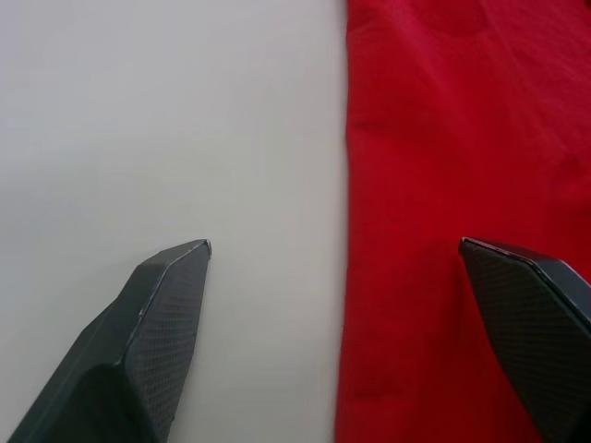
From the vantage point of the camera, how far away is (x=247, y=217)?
10.7 centimetres

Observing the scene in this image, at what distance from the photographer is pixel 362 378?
3.32 inches

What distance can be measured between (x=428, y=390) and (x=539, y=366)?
0.088 feet

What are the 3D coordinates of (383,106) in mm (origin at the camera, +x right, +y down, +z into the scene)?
(29, -38, 121)

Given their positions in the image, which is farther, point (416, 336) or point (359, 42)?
point (359, 42)

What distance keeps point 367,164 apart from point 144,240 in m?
0.071

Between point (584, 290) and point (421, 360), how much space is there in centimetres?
3.8

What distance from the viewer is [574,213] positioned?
108 millimetres

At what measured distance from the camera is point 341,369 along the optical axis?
0.089m

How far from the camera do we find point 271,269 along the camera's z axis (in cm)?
10.1

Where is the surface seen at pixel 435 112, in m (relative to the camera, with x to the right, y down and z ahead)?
(0.045, -0.035, 0.116)

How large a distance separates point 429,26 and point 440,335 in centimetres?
11.7

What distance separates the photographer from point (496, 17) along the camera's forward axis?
14.2 centimetres

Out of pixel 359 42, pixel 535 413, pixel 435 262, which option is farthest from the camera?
pixel 359 42

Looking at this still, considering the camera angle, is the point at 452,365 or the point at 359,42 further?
the point at 359,42

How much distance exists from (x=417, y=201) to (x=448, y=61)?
0.063m

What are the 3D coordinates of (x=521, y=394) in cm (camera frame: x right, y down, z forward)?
(4.6, 3.5, 7.2)

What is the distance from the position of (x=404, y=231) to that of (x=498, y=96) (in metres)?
0.068

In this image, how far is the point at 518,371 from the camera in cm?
7.3

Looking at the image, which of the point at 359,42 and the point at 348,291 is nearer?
the point at 348,291

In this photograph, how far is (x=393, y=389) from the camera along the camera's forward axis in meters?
0.084

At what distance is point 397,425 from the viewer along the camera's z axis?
82mm

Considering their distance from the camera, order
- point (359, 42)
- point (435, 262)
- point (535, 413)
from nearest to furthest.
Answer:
1. point (535, 413)
2. point (435, 262)
3. point (359, 42)
